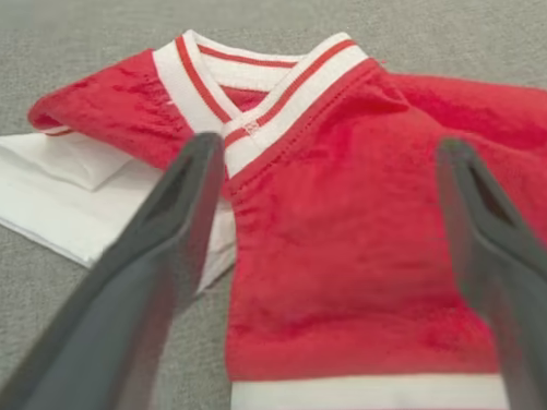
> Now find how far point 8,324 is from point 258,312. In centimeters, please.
8.4 centimeters.
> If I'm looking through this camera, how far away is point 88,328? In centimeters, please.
6.8 centimeters.
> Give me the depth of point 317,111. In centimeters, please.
17.5 centimeters.
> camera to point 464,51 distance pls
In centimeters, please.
26.9 centimeters.
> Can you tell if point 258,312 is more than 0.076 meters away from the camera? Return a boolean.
True
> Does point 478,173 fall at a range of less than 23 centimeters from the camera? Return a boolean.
True
